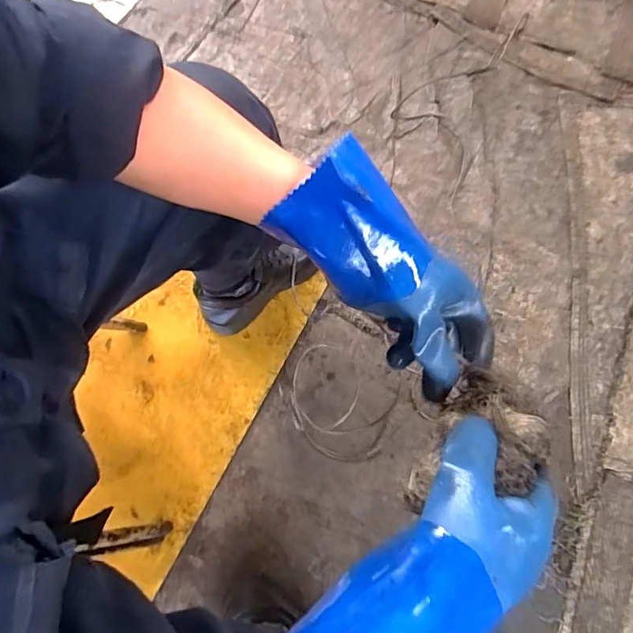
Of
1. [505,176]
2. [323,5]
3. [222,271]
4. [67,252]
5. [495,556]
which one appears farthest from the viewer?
[323,5]

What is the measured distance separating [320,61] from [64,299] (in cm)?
75.3

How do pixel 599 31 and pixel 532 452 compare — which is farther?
pixel 599 31

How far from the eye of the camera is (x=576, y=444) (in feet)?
2.416

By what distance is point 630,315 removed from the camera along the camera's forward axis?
761mm

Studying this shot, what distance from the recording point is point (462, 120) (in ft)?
2.842

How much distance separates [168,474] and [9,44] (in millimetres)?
672

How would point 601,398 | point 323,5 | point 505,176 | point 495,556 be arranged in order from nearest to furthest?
point 495,556 < point 601,398 < point 505,176 < point 323,5

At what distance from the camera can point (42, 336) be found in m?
0.431

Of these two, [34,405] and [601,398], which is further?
[601,398]

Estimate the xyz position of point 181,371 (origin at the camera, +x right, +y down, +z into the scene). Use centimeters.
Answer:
(-21.7, 8.9, 83.3)

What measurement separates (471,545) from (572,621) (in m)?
0.601

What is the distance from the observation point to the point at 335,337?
808 millimetres

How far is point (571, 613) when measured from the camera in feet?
2.255

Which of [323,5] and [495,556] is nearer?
[495,556]

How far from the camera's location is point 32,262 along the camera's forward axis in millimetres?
415

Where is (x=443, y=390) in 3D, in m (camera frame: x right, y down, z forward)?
(0.107, 0.060, 0.381)

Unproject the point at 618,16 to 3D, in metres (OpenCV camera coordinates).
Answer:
(0.631, -0.627, 0.877)

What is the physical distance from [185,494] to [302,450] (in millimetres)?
191

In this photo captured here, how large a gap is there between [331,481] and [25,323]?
1.687ft

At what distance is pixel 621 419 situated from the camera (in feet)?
2.409

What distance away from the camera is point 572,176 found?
0.822 meters

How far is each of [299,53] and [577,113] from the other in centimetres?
56.7
